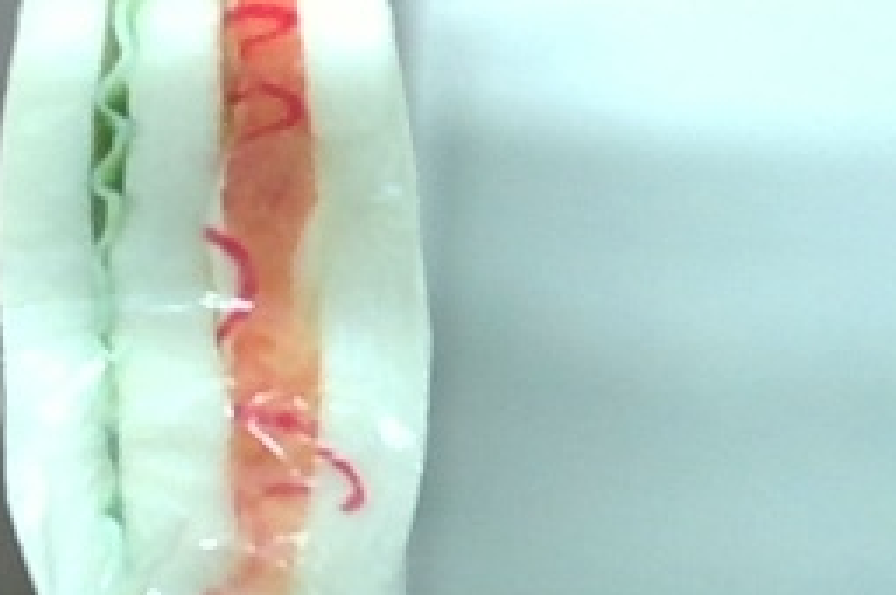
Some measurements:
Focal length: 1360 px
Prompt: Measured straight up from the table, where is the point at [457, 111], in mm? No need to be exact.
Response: 0 millimeters

